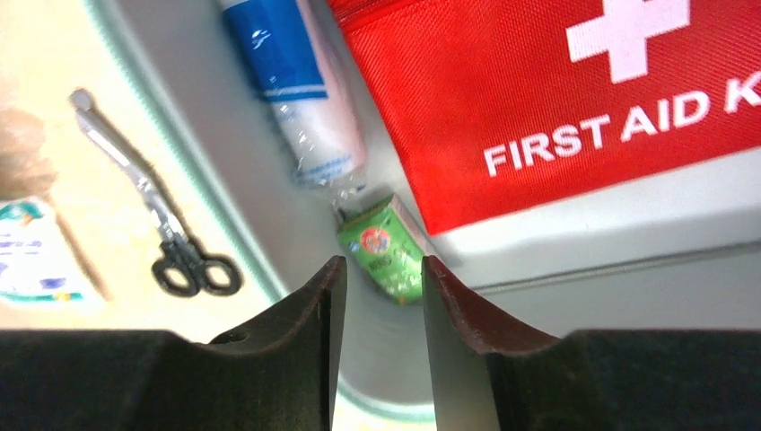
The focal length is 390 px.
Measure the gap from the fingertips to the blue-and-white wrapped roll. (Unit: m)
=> roughly 0.073 meters
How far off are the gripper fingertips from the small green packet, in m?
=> roughly 0.050 meters
